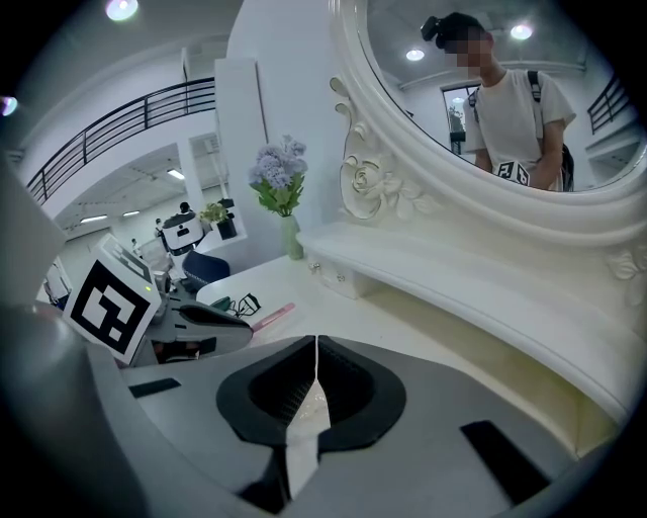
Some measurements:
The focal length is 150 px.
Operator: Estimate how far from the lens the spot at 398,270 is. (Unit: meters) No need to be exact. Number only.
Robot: 0.15
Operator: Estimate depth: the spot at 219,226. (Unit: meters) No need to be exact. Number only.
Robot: 0.88
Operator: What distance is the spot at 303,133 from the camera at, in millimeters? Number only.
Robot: 438
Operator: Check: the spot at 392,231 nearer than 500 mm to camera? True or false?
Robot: true
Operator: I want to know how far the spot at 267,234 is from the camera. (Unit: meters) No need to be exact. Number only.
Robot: 0.92
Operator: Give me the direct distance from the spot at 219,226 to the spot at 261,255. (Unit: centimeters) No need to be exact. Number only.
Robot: 34
